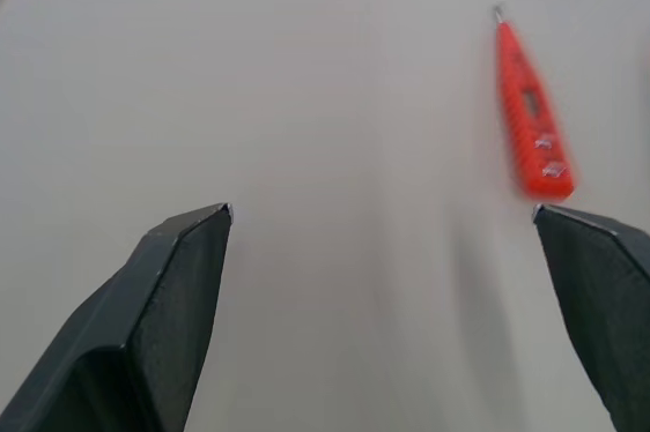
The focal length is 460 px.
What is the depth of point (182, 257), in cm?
7.4
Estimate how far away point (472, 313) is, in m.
0.134
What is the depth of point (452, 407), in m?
0.119
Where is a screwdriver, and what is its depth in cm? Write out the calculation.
Pixel: (537, 143)
Edge pixels: (503, 109), (547, 98)
Size in the image = sqrt((547 - 503)**2 + (109 - 98)**2) = 45 px
Real size ~ 1.7 cm
Distance = focal length * real size / size in the image = 460 * 1.7 / 45 = 17.4 cm
